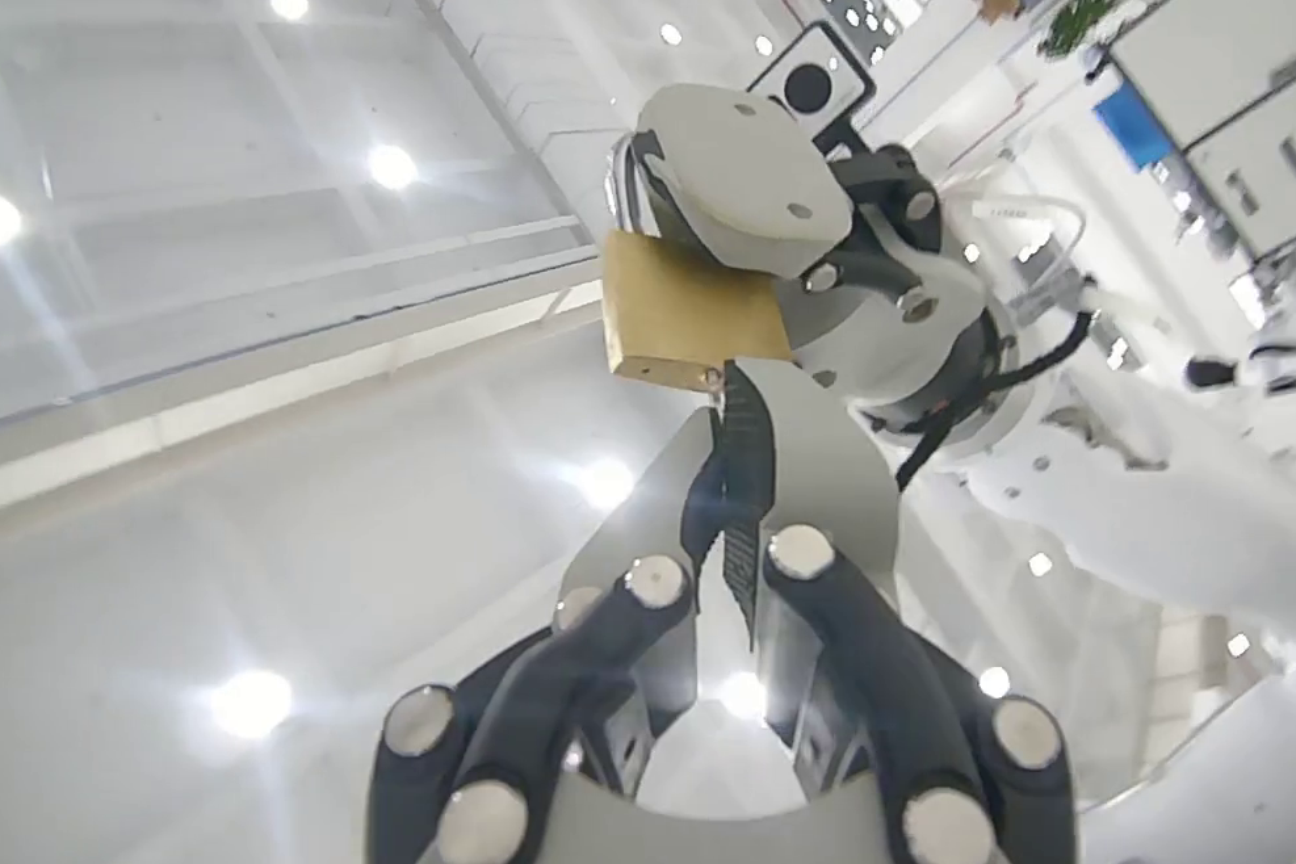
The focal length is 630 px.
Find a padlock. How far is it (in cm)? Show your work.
Position in the image: (688, 317)
Edges: (603, 299), (789, 342)
Size in the image = sqrt((789 - 603)**2 + (342 - 299)**2) = 191 px
Real size ~ 4.2 cm
Depth = focal length * real size / size in the image = 630 * 4.2 / 191 = 13.9 cm
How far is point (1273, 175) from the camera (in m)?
1.64
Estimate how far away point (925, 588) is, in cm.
440.9
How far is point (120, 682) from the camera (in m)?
2.02
